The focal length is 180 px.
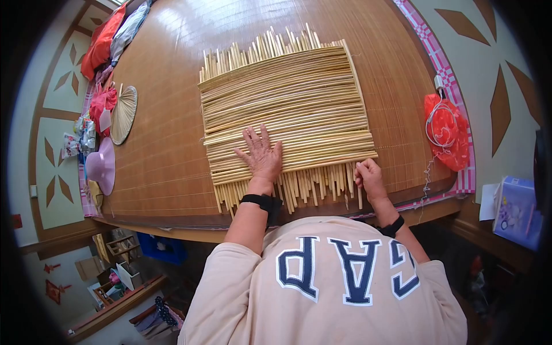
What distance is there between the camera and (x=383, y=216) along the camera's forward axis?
1.120ft

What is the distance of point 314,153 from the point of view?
45.9 centimetres

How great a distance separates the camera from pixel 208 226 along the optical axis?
55.1 centimetres

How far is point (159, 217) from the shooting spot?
2.012 ft

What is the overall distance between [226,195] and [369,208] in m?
0.431

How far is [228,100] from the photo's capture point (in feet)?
1.634

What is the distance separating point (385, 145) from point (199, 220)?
65.1cm

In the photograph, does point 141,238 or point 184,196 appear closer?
point 184,196

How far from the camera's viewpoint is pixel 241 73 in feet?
1.621

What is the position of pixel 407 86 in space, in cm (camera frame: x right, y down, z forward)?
(42.9, -27.8, 41.6)

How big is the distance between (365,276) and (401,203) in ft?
1.253

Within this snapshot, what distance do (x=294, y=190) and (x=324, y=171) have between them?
3.81 inches

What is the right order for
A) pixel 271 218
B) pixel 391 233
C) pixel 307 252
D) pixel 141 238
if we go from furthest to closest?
1. pixel 141 238
2. pixel 271 218
3. pixel 391 233
4. pixel 307 252

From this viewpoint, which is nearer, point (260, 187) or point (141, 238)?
point (260, 187)

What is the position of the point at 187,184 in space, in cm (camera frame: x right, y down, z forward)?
(-31.9, 4.9, 57.0)

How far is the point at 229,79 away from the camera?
0.501 m

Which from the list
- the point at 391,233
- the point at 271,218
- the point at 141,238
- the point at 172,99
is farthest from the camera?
the point at 141,238

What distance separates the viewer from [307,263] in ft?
0.643

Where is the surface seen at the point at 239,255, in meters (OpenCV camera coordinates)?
(-0.067, 0.151, 0.283)

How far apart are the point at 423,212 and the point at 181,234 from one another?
0.877 meters

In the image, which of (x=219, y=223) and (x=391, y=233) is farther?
(x=219, y=223)

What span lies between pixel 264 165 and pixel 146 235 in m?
1.871

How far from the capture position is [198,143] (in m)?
0.555
